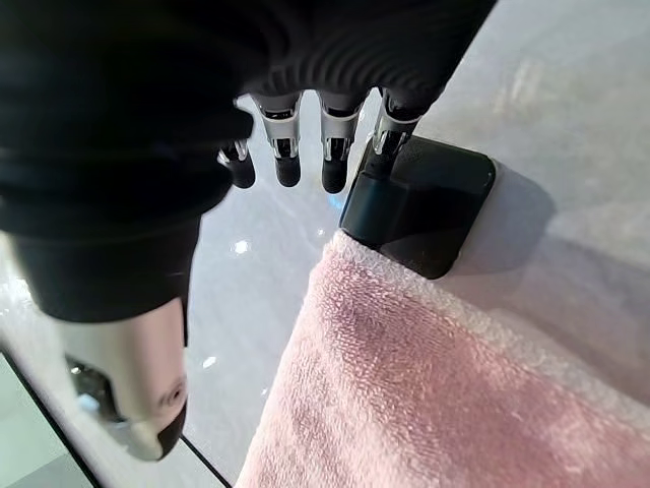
Q: Report the depth value at the spot at (x=637, y=366). (in metres)
A: 0.155 meters
Q: Between the spot at (x=559, y=160) and the spot at (x=151, y=322), which is at greater depth?
A: the spot at (x=559, y=160)
Q: Can you see whether the spot at (x=609, y=17) or the spot at (x=146, y=433) is farther from the camera?
A: the spot at (x=609, y=17)
Q: Compute the norm of the vector from the spot at (x=146, y=433) to the spot at (x=637, y=366). (in metres)
A: 0.216 meters
